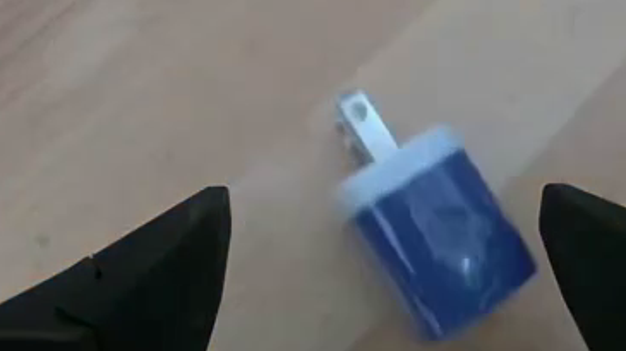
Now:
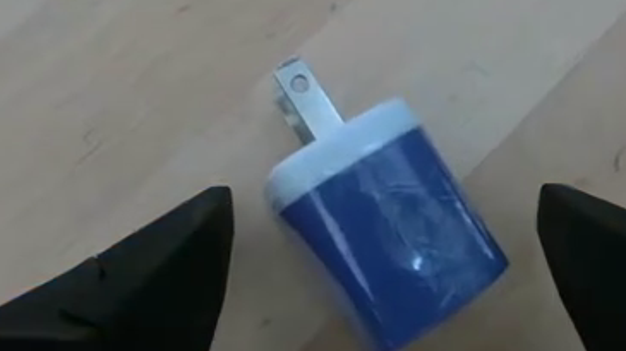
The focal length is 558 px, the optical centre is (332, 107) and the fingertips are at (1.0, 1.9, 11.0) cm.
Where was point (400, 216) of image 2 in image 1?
[447, 227]
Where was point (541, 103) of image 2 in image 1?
[566, 126]
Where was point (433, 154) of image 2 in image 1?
[474, 174]
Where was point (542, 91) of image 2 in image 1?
[568, 115]
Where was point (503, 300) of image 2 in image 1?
[536, 301]
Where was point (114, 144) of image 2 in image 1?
[194, 162]
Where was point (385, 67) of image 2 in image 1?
[429, 95]
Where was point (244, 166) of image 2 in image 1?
[308, 183]
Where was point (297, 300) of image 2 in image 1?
[357, 297]
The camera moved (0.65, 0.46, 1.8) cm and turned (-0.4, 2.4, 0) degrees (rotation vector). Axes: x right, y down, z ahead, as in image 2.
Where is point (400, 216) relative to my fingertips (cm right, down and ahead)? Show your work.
Same point in image 1: (447, 227)
Lens distortion: small
Corrected for the turn = (447, 227) rotated by (0.4, -2.4, 0) degrees = (423, 222)
Parallax in x = 423 − 400 = 23 px
Pixels from centre = 423 − 332 = 91 px
Depth = (focal length × move right − pixels from centre × move ahead) / parallax = (558 × 0.65 − 91 × 1.8) / 23 = (362.7 − 163.8) / 23 = 198.9 / 23 = 8.6 cm
Right of the camera = (x − centre x) × depth / focal length = (400 − 332) × 8.6 / 558 = 1.0 cm
Down from the camera = (y − centre y) × depth / focal length = (216 − 107) × 8.6 / 558 = 1.7 cm
Offset = (right, down, depth) − fingertips = (1.0, 1.7, 8.6) − (1.0, 1.9, 11.0) = (0.0, -0.2, -2.4) cm
Would closing now pinch that exact spot? yes
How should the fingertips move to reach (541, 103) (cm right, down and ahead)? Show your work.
Same point in image 1: (566, 126)
Lens distortion: small
Corrected for the turn = (566, 126) rotated by (0.4, -2.4, 0) degrees = (539, 122)
Parallax in y = 122 − 103 = 19 px
Pixels from centre = 122 − 107 = 15 px
Depth = (focal length × move down − pixels from centre × move ahead) / parallax = (558 × 0.46 − 15 × 1.8) / 19 = (256.68 − 27) / 19 = 229.68 / 19 = 12.1 cm
Right of the camera = (x − centre x) × depth / focal length = (541 − 332) × 12.1 / 558 = 4.5 cm
Down from the camera = (y − centre y) × depth / focal length = (103 − 107) × 12.1 / 558 = -0.1 cm
Offset = (right, down, depth) − fingertips = (4.5, -0.1, 12.1) − (1.0, 1.9, 11.0) = (3.5, -2.0, 1.1) cm
Would closing now pinch that exact spot? no
